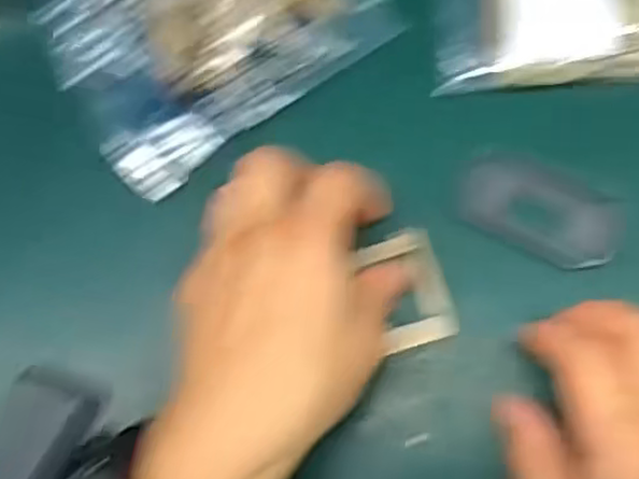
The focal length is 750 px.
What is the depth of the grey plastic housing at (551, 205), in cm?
36.3
